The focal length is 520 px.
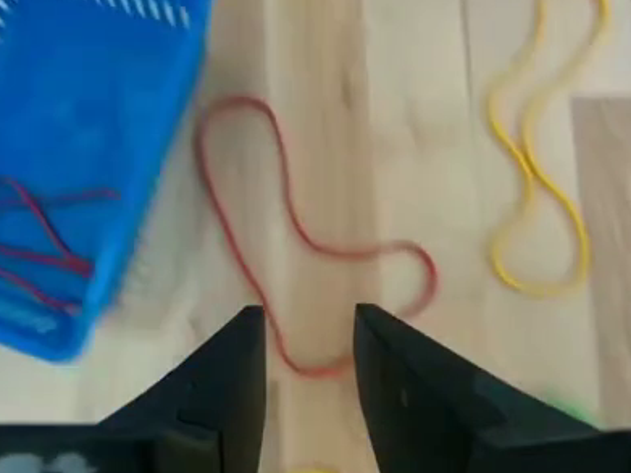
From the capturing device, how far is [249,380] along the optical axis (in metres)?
0.074

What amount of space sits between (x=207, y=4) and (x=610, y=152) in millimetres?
180

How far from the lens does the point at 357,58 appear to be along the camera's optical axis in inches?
9.28

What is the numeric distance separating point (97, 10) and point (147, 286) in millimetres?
126

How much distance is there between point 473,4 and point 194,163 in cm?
14.5

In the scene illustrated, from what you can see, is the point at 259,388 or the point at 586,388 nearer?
the point at 259,388

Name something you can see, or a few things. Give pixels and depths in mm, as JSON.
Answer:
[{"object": "bin", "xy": [23, 241], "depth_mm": 214}]

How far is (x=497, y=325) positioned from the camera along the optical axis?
0.225 metres

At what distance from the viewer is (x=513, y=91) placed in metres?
0.238

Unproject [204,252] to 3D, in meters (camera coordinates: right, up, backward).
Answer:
(-0.048, -0.007, -0.221)

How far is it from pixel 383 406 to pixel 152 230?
159 mm

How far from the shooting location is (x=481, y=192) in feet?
0.760

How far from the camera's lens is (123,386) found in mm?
212

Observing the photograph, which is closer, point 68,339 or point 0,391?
point 68,339

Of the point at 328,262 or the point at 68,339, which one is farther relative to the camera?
the point at 328,262

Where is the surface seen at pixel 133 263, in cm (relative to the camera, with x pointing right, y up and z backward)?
(-7.9, -1.2, -21.8)

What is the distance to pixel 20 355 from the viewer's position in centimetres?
21.1

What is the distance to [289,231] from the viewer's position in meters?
0.225
